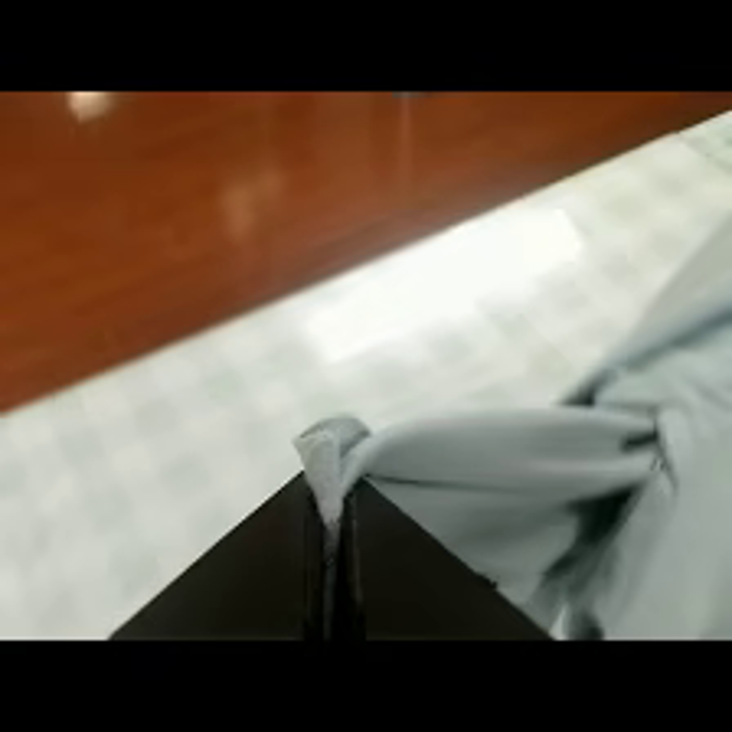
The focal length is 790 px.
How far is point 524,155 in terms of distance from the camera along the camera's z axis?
1017mm

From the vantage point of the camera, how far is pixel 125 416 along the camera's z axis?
0.792 m

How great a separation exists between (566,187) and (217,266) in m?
0.444

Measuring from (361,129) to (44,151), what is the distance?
423mm

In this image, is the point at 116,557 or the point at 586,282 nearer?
the point at 116,557

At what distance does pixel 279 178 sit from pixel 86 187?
245 millimetres

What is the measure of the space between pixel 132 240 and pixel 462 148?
0.439 metres

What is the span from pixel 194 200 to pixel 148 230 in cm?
7.2

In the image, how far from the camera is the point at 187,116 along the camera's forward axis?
1081 millimetres

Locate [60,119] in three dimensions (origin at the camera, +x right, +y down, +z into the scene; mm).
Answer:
(-389, -360, 1086)

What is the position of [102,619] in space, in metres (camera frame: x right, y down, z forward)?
(-0.203, 0.205, 0.669)

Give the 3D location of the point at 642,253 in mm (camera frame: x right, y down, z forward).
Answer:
(350, -146, 913)

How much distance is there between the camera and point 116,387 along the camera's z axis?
813 mm

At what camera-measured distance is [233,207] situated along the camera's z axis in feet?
3.183

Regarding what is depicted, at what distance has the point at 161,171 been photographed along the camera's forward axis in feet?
3.323

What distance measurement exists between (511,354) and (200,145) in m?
0.511

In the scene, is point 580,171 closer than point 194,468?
No

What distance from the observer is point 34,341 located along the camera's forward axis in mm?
852

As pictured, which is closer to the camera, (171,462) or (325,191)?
(171,462)

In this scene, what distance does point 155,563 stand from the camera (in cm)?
69.8

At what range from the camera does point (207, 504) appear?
2.401 feet
